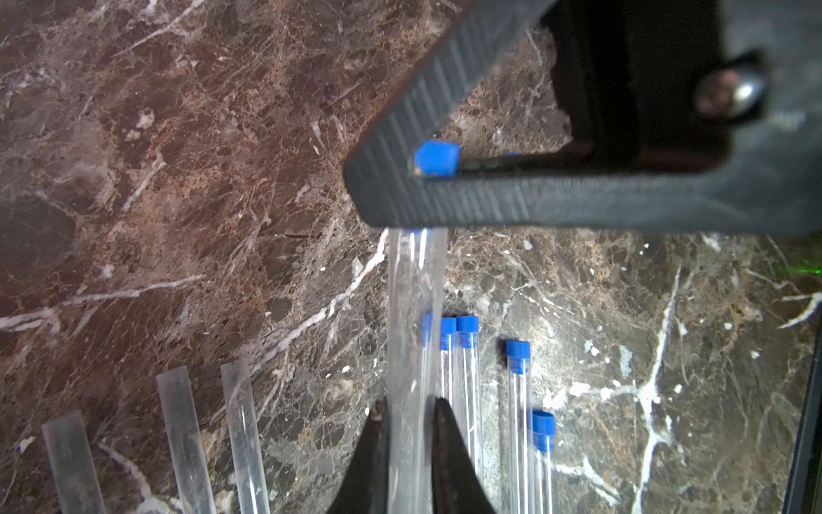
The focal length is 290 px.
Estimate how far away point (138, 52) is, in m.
0.22
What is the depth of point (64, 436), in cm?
17.1
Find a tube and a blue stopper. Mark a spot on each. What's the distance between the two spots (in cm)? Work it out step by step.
Tube: pixel (172, 382), depth ≈ 18.2 cm
Blue stopper: pixel (543, 422), depth ≈ 18.5 cm
Difference across the image ≈ 23.8 cm
Depth difference = 18.5 - 18.2 = 0.3 cm
Total distance = √(difference across the image² + depth difference²) = √(23.8² + 0.3²) = 23.8 cm
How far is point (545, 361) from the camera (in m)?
0.20
